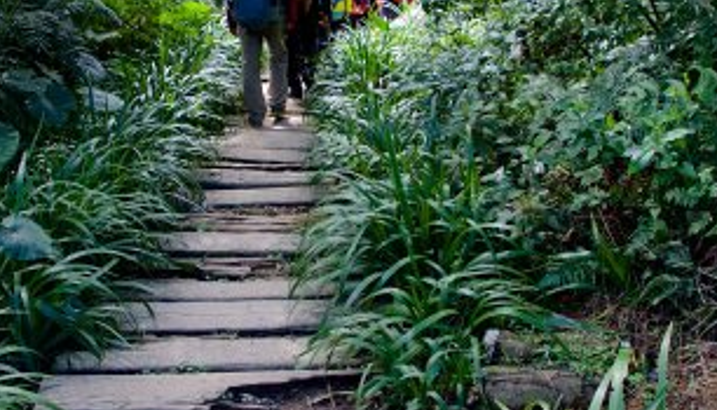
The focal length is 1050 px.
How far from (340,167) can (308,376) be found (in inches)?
92.8

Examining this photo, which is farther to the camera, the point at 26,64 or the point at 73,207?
the point at 26,64

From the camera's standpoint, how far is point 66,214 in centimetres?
521

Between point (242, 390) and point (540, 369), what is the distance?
48.8 inches

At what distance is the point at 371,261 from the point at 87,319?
1.38 meters

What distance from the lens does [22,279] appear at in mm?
4676

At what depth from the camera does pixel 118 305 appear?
199 inches

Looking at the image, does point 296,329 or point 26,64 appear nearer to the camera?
point 296,329

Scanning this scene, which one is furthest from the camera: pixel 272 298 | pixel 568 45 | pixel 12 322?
pixel 568 45

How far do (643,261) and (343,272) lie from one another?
140 centimetres

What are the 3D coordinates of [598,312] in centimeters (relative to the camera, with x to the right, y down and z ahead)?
(109, 49, 485)

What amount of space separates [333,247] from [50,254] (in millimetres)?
1534

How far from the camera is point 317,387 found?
451 centimetres

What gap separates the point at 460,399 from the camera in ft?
13.7

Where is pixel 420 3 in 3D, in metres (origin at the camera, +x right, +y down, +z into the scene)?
(0.58, -1.88, 9.75)

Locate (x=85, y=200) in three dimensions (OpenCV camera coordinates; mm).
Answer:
(-1437, -24, 5444)

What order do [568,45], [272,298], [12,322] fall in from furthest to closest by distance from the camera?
[568,45], [272,298], [12,322]

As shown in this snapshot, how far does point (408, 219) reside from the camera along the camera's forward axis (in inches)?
204

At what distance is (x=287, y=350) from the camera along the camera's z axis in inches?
187

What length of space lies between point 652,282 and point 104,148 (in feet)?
10.6

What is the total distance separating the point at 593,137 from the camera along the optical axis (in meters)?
5.15

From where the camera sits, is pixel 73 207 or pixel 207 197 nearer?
pixel 73 207

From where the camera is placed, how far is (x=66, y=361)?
4.57 meters
